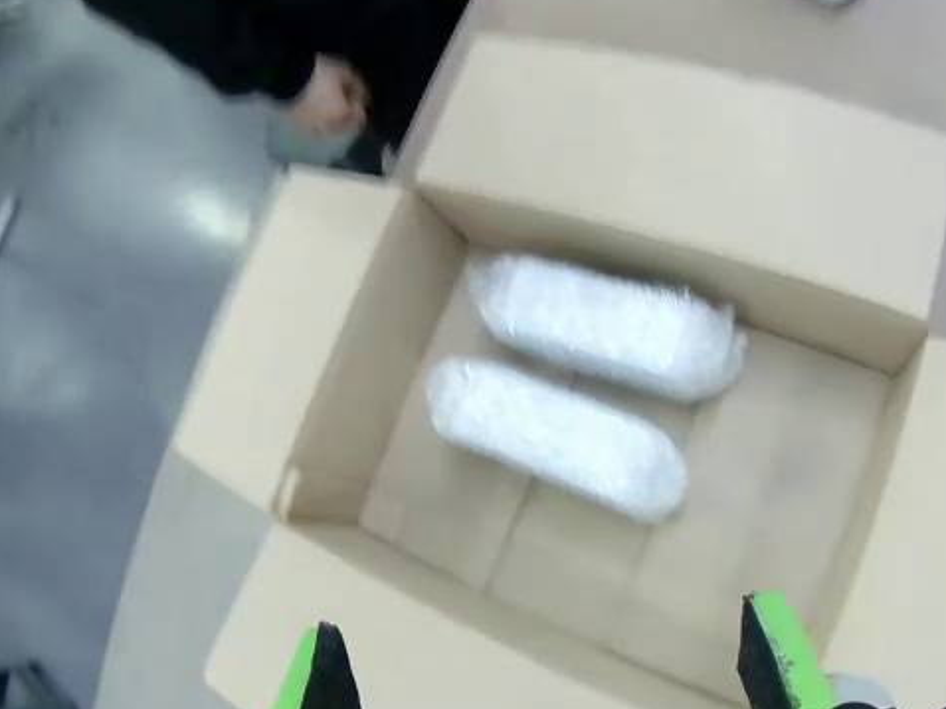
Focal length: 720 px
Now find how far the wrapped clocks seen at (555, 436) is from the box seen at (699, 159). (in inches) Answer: Approx. 7.6 inches.
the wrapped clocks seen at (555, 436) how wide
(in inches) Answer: Approx. 2.3 inches.
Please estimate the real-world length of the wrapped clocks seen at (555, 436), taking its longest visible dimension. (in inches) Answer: Approx. 7.2 inches.
